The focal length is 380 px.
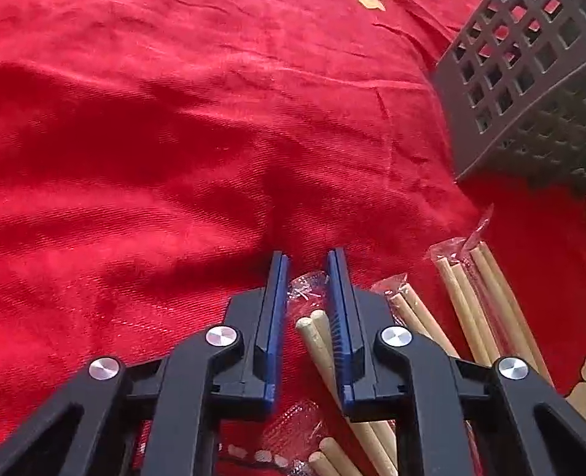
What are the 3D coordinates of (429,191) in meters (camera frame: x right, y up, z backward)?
(0.056, 0.018, -0.148)

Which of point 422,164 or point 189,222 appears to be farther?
point 422,164

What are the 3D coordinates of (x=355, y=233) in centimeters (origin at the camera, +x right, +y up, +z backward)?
(2.2, 0.1, -13.1)

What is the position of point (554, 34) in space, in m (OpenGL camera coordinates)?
(0.097, 0.070, -0.100)

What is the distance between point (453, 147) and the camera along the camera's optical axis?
164 millimetres

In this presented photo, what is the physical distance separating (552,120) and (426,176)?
61 millimetres

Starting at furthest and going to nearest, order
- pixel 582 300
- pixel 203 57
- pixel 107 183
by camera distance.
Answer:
1. pixel 582 300
2. pixel 203 57
3. pixel 107 183

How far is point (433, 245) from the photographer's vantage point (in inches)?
5.48

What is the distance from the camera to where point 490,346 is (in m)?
0.13

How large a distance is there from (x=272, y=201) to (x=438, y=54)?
14.1cm

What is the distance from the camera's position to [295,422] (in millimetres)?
109

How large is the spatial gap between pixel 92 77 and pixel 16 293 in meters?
0.08

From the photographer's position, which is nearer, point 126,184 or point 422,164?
point 126,184

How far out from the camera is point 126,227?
0.364 feet

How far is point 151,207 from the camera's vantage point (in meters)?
0.12

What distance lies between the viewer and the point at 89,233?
106mm

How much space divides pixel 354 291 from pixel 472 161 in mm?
95

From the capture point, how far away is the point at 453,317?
13.5 centimetres

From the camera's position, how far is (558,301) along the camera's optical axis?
152 mm

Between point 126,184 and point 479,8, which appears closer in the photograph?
point 126,184

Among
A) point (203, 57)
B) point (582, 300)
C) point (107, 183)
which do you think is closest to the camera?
point (107, 183)

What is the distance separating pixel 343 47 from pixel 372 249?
96mm

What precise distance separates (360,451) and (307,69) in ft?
0.48
